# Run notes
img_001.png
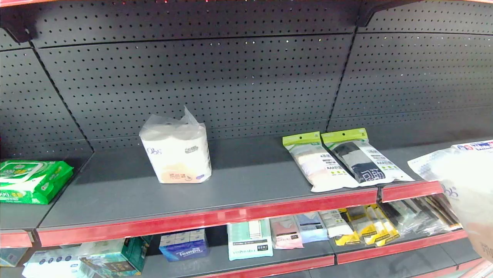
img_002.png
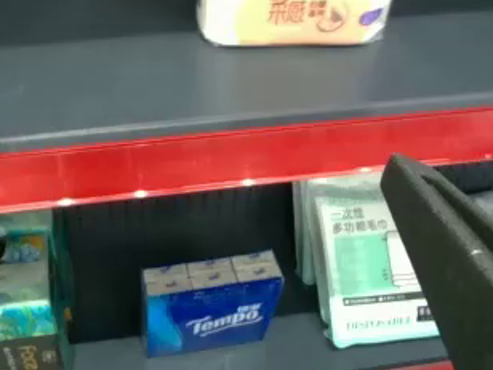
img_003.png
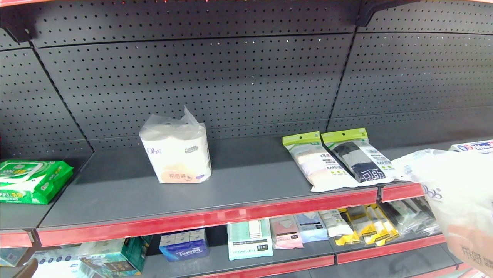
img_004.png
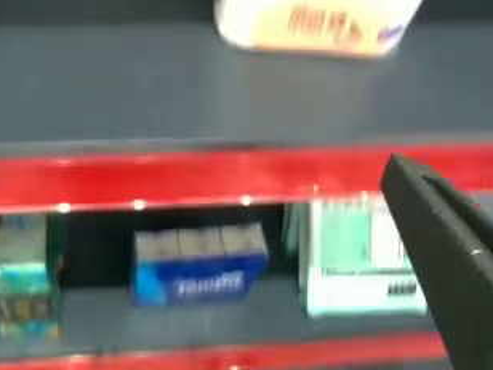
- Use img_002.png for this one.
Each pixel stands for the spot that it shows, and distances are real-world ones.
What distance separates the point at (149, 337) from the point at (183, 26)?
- 364 mm
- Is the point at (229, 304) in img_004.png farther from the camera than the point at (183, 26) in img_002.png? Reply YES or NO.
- YES
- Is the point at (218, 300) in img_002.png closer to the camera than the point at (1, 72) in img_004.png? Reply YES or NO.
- NO
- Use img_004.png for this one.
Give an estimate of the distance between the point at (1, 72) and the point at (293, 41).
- 229 mm
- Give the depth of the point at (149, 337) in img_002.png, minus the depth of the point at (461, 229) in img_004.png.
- 509 mm
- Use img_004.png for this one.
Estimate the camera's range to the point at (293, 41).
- 429 mm
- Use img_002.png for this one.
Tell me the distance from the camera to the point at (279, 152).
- 358 mm
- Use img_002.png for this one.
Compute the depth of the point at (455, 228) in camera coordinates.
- 106 mm
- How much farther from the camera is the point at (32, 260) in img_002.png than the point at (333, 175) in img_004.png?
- 125 mm
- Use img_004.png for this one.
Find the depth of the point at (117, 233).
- 758 mm
